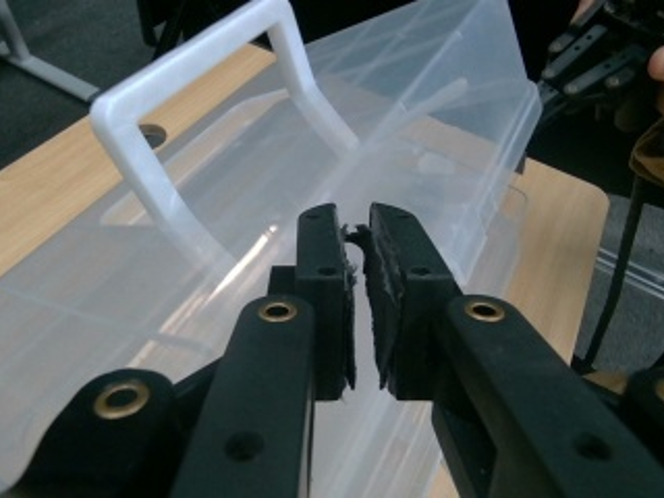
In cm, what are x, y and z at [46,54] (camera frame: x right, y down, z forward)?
(-109.5, -74.5, 168.6)

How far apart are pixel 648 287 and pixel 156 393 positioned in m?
1.573

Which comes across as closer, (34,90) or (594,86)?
(594,86)

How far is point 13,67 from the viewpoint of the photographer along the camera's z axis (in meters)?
1.607

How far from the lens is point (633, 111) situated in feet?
1.146

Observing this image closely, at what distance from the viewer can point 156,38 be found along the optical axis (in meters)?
1.485

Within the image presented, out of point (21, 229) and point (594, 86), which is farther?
point (21, 229)

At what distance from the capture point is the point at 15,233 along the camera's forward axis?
43.0 centimetres

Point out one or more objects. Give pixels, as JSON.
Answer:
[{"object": "lid", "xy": [420, 94]}]

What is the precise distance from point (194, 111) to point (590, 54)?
0.438m

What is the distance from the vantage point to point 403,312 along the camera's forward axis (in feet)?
0.267

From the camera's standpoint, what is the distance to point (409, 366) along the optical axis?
0.084m

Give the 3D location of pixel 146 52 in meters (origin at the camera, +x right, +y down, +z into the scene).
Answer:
(-0.744, -0.785, 1.774)

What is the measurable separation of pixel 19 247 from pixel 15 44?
61.62 inches

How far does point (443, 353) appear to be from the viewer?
0.076 meters

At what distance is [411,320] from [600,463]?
0.126 ft

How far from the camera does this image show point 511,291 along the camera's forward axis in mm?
453

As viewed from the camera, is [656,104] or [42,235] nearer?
[656,104]
